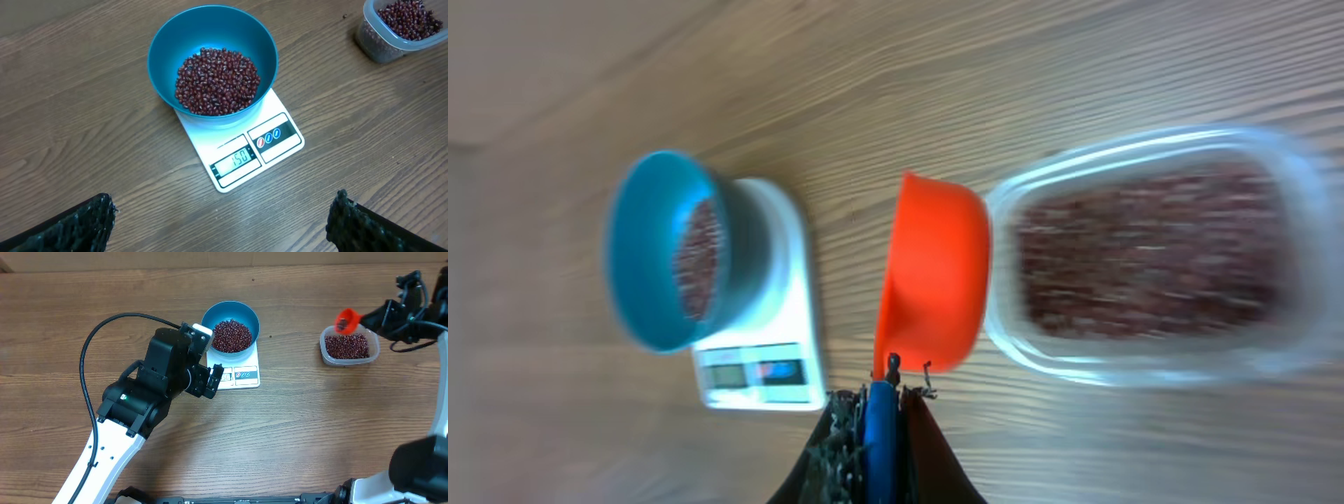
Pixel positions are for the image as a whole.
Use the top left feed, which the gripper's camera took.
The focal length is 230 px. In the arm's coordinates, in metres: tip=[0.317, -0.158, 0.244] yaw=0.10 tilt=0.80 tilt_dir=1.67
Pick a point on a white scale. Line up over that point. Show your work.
White scale: at (280, 143)
Going straight down, the gripper lands at: (222, 207)
Offset right in the picture ≈ 0.087 m
Offset up in the picture ≈ 0.094 m
Picture right, in the arm's axes = (cos(yaw), sin(yaw)) = (cos(0.10), sin(0.10)) = (0.995, 0.100)
Picture up, in the arm's axes = (-sin(yaw), cos(yaw)) = (-0.100, 0.995)
Move = offset right × picture right + offset up × picture up = 0.087 × (0.995, 0.100) + 0.094 × (-0.100, 0.995) = (0.077, 0.102) m
New position = tip + move = (0.317, -0.158) + (0.077, 0.102) = (0.394, -0.056) m
Length of the move = √(0.077² + 0.102²) = 0.128 m
Lined up to begin with (within 0.02 m)? 0.128 ≥ 0.02, so no
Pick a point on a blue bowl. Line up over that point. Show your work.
Blue bowl: at (209, 28)
Going straight down, the gripper lands at: (222, 207)
Offset right in the picture ≈ -0.024 m
Offset up in the picture ≈ 0.255 m
Picture right, in the arm's axes = (cos(yaw), sin(yaw)) = (cos(0.10), sin(0.10)) = (0.995, 0.100)
Picture up, in the arm's axes = (-sin(yaw), cos(yaw)) = (-0.100, 0.995)
Move = offset right × picture right + offset up × picture up = -0.024 × (0.995, 0.100) + 0.255 × (-0.100, 0.995) = (-0.049, 0.251) m
New position = tip + move = (0.317, -0.158) + (-0.049, 0.251) = (0.268, 0.093) m
Length of the move = √((-0.049)² + 0.251²) = 0.256 m
Lined up to begin with (within 0.02 m)? 0.256 ≥ 0.02, so no
